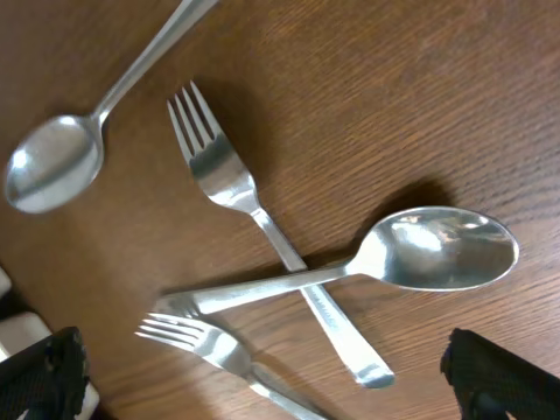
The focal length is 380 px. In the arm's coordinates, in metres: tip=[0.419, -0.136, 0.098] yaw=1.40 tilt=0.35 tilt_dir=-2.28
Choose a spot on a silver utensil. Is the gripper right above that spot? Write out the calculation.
Silver utensil: at (223, 176)
Where the gripper would land: (328, 229)
Gap right in the picture ≈ -0.048 m
Gap up in the picture ≈ 0.027 m
Picture right, in the arm's axes = (cos(yaw), sin(yaw)) = (cos(1.40), sin(1.40)) = (0.170, 0.985)
Picture up, in the arm's axes = (-sin(yaw), cos(yaw)) = (-0.985, 0.170)
Move = gap right × picture right + gap up × picture up = -0.048 × (0.170, 0.985) + 0.027 × (-0.985, 0.170) = (-0.035, -0.043) m
New position = tip + move = (0.419, -0.136) + (-0.035, -0.043) = (0.384, -0.179) m
Length of the move = √((-0.035)² + (-0.043)²) = 0.055 m
Lined up (within 0.02 m)? 0.055 ≥ 0.02, so no
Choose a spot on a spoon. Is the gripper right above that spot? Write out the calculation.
Spoon: at (54, 165)
Where the gripper would land: (328, 229)
Gap right in the picture ≈ -0.148 m
Gap up in the picture ≈ 0.028 m
Picture right, in the arm's axes = (cos(yaw), sin(yaw)) = (cos(1.40), sin(1.40)) = (0.170, 0.985)
Picture up, in the arm's axes = (-sin(yaw), cos(yaw)) = (-0.985, 0.170)
Move = gap right × picture right + gap up × picture up = -0.148 × (0.170, 0.985) + 0.028 × (-0.985, 0.170) = (-0.053, -0.141) m
New position = tip + move = (0.419, -0.136) + (-0.053, -0.141) = (0.366, -0.277) m
Length of the move = √((-0.053)² + (-0.141)²) = 0.151 m
Lined up (within 0.02 m)? 0.151 ≥ 0.02, so no
